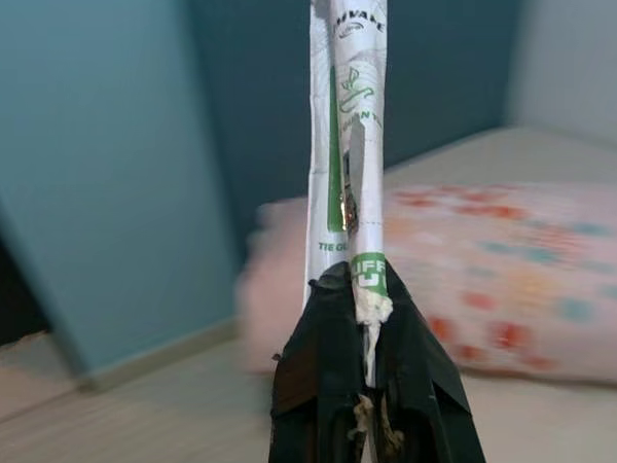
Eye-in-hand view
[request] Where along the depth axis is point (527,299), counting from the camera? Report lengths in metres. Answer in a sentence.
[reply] Point (527,299) sits about 0.444 metres away.
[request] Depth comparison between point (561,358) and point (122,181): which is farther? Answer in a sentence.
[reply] Point (122,181) lies farther out.
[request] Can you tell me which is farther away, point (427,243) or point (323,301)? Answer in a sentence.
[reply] The farther one is point (427,243).
